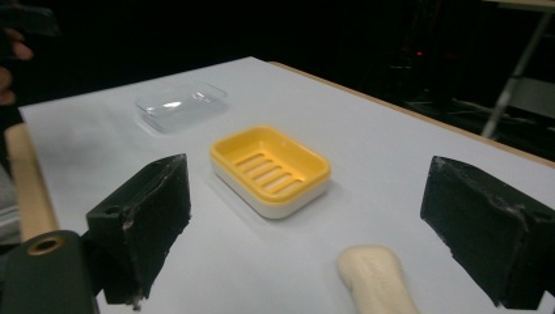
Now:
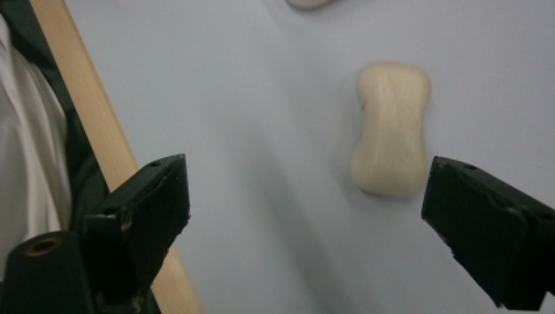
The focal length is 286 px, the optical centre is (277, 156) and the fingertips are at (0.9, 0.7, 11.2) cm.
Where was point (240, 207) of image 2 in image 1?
out of view
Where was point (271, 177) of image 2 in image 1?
out of view
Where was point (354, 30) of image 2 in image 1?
[322, 228]
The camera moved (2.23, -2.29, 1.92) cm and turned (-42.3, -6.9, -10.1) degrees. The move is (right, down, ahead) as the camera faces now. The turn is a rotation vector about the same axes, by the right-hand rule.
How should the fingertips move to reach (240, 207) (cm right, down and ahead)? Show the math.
Match in image 1: out of view, so can't triangulate
Depth ~ 20.1 cm
Right of the camera = (x - centre x) * depth / focal length = (240 - 277) * 20.1 / 286 = -2.6 cm
Down from the camera = (y - centre y) * depth / focal length = (207 - 156) * 20.1 / 286 = 3.6 cm
Offset = (right, down, depth) - fingertips = (-2.6, 3.6, 20.1) - (0.9, 0.7, 11.2) = (-3.5, 2.9, 8.9) cm
Is that point where the fingertips would close? no
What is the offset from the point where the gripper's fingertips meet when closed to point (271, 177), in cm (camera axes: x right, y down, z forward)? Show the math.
Match in image 1: out of view, so can't triangulate
Depth ~ 20.5 cm
Right of the camera = (x - centre x) * depth / focal length = (271 - 277) * 20.5 / 286 = -0.4 cm
Down from the camera = (y - centre y) * depth / focal length = (177 - 156) * 20.5 / 286 = 1.5 cm
Offset = (right, down, depth) - fingertips = (-0.4, 1.5, 20.5) - (0.9, 0.7, 11.2) = (-1.3, 0.8, 9.3) cm
Is that point where the fingertips would close? no
